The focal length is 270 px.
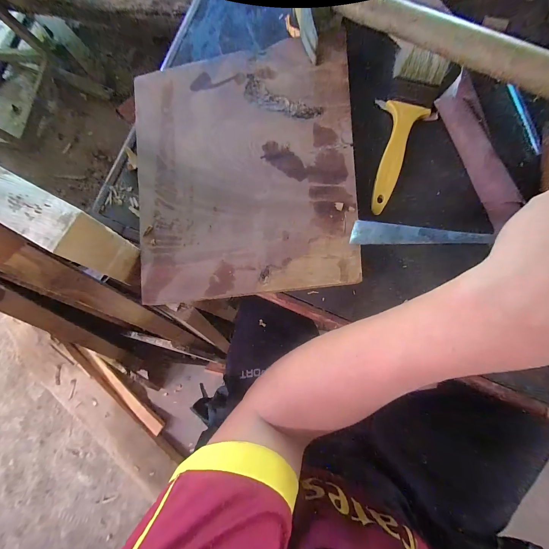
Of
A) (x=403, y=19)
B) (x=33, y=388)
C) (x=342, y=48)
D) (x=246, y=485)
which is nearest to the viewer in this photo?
(x=246, y=485)

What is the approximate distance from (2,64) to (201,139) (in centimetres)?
188.9

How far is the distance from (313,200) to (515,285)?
16.9 centimetres

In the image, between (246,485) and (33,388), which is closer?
(246,485)

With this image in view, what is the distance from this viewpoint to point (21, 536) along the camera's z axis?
0.949 meters

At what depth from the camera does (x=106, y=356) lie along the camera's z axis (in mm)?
883

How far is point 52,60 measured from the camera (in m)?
1.229

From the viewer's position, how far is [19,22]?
1201 mm

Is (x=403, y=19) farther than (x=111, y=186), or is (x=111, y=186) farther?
(x=111, y=186)

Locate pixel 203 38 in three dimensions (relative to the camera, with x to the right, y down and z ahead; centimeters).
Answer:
(-8.6, -28.6, 32.3)

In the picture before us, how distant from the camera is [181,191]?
27.7cm

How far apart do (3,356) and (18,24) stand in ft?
4.774

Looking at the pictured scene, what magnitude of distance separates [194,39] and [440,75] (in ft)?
0.936

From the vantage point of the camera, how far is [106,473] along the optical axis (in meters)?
0.953

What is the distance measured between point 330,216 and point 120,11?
972 millimetres

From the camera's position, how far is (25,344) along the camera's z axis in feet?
3.348

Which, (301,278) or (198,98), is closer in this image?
(301,278)

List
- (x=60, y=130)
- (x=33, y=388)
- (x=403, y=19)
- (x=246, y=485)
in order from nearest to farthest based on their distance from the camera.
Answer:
(x=246, y=485) < (x=403, y=19) < (x=33, y=388) < (x=60, y=130)

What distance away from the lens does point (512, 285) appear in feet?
0.428

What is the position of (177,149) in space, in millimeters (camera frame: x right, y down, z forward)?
(-102, -131, 279)

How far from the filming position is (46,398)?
100.4cm

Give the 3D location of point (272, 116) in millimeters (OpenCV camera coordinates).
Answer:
(-2, -164, 277)

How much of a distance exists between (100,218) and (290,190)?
8.86 inches
